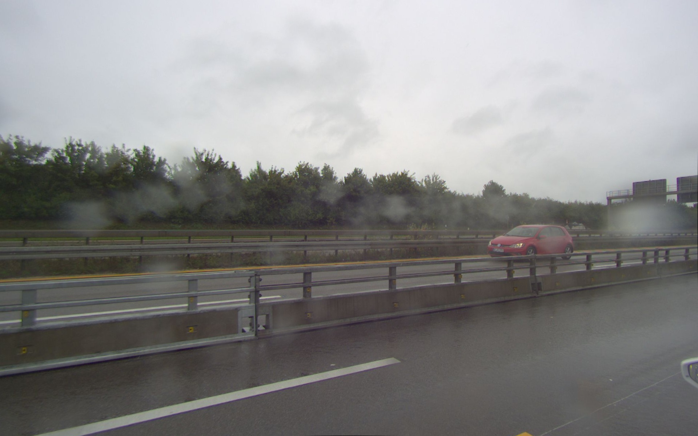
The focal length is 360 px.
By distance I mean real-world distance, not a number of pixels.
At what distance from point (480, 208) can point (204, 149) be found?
38788mm

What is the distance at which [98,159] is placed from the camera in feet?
105

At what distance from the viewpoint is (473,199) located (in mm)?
55721

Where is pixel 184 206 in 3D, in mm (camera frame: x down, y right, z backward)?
(-1278, -16063, -34334)

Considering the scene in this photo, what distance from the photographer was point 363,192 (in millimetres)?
44003

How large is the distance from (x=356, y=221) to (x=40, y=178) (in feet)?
98.0

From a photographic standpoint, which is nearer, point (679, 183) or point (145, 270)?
point (145, 270)

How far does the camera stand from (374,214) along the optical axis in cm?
4493

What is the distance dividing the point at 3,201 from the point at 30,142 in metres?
5.04

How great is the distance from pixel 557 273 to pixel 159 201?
112 ft

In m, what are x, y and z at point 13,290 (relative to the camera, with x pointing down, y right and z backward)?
(1.36, -6.82, -7.21)

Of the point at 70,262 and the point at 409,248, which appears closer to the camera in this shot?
the point at 70,262

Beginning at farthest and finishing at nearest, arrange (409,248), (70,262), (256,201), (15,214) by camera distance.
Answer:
1. (256,201)
2. (15,214)
3. (409,248)
4. (70,262)

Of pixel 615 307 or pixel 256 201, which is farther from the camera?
pixel 256 201

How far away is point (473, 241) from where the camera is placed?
57.9 ft

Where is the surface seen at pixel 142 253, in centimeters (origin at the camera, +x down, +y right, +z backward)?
(94, -613, -1050)

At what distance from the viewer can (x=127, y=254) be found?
1029cm

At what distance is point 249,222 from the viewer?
1473 inches

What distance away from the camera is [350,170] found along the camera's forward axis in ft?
148

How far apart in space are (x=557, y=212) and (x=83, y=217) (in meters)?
71.7

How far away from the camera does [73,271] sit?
9648 millimetres

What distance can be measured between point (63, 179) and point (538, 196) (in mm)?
75995

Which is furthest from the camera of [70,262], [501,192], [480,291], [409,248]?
[501,192]
